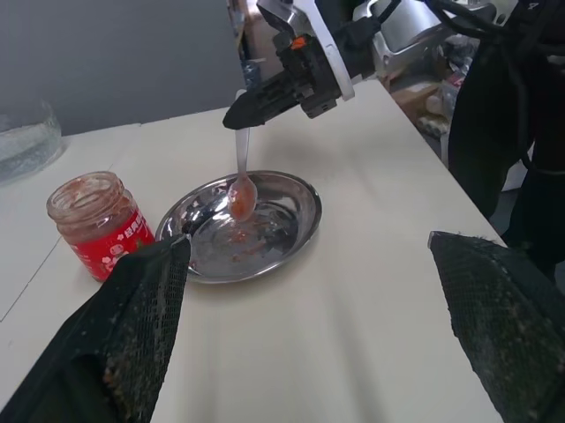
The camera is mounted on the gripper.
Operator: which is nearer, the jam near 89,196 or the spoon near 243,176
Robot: jam
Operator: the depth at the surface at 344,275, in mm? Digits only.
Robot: 254
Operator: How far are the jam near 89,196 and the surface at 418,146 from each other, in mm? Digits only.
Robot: 323
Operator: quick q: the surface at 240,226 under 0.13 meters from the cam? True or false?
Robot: False
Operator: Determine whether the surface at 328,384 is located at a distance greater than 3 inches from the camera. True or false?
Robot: True
